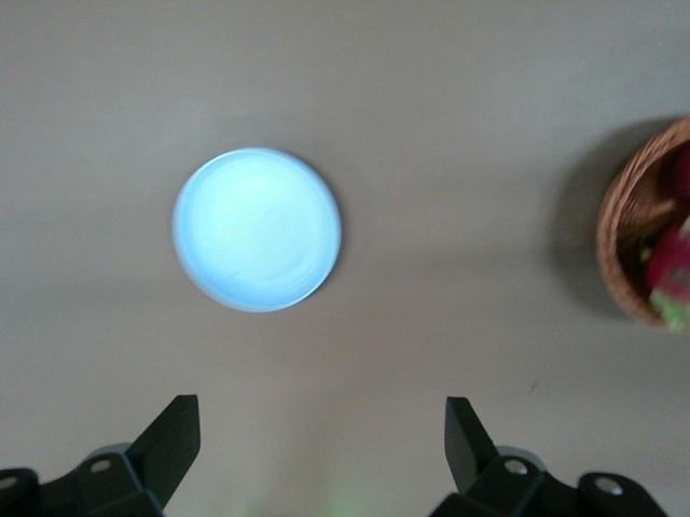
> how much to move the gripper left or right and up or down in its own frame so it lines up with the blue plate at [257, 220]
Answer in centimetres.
The in-plane displacement from the gripper axis to the blue plate at [257, 220] amounts to 10.4 centimetres to the left and 8.4 centimetres up.
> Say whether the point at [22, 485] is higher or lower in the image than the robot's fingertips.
In the image, the point at [22, 485] appears lower than the robot's fingertips.
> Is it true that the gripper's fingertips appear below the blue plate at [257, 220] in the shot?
Yes.
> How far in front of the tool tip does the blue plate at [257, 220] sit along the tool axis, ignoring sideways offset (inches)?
Along where the gripper points, the separation between its tips and the blue plate at [257, 220] is 14.4 inches.
